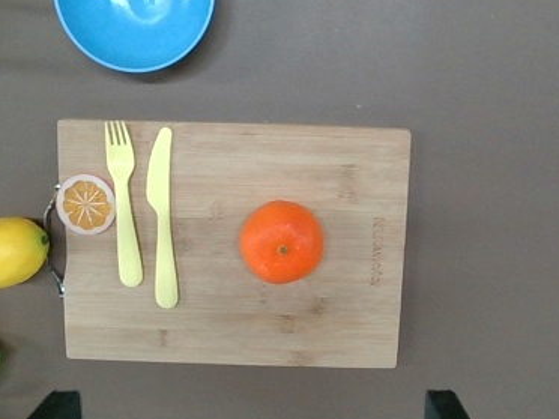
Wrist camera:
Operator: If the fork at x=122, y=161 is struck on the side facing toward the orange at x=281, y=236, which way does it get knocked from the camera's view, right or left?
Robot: left
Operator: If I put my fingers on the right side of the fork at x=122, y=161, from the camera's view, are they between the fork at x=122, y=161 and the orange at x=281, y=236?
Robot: yes
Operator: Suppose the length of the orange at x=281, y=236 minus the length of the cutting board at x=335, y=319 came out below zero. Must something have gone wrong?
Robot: no
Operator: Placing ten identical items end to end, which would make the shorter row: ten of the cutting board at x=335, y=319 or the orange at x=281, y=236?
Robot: the orange
